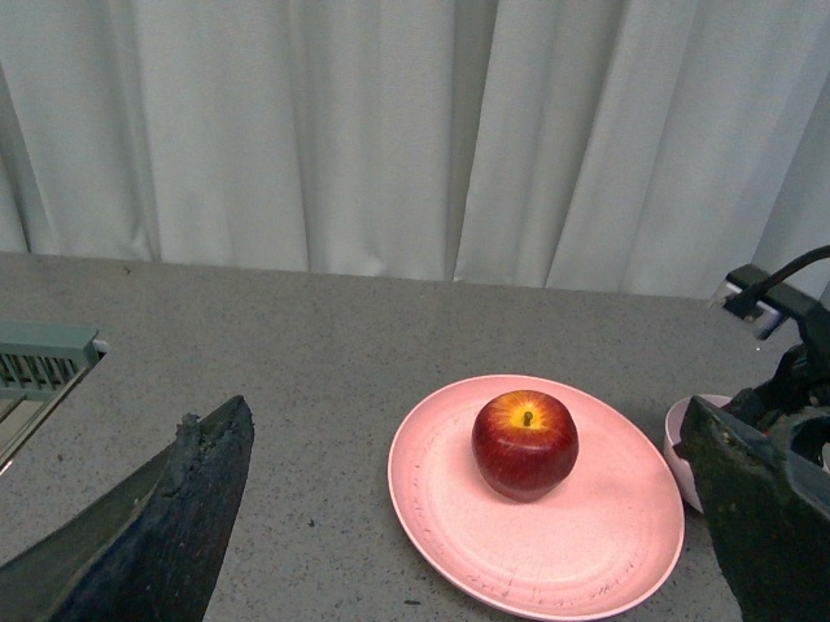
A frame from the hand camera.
distance gripper fingertips→the apple? 28.7 centimeters in a straight line.
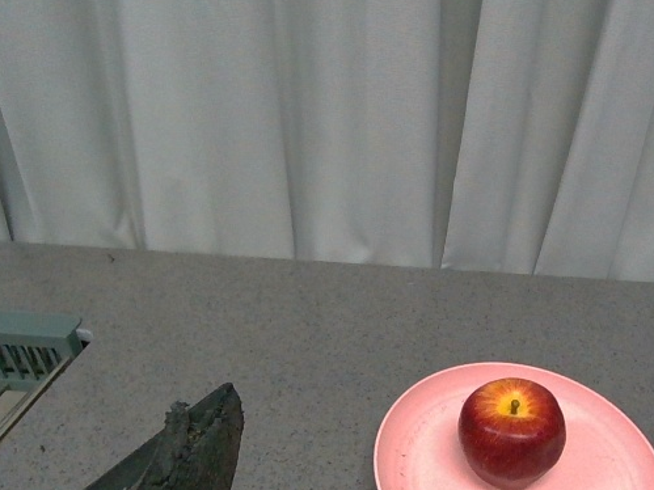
distance gripper fingertips→the apple? 28.6 centimeters in a straight line.
